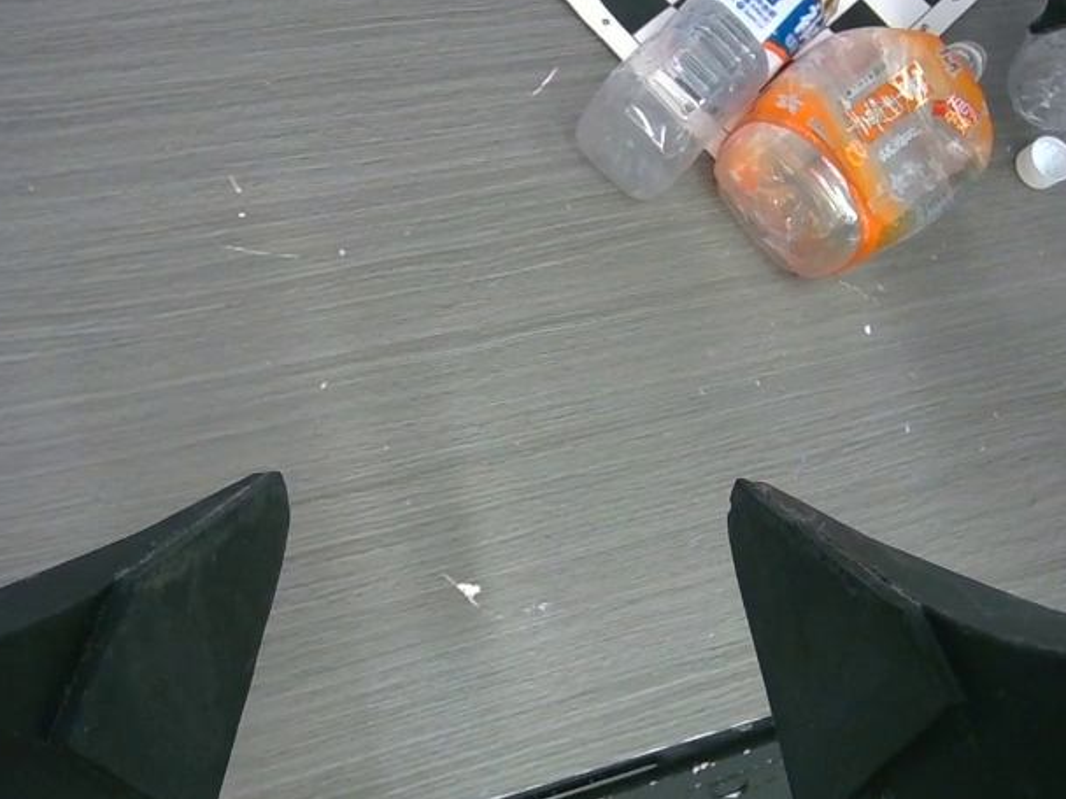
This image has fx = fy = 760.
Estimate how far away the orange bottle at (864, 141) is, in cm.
41.1
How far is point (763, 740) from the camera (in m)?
0.39
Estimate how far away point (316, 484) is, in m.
0.38
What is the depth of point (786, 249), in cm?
42.7
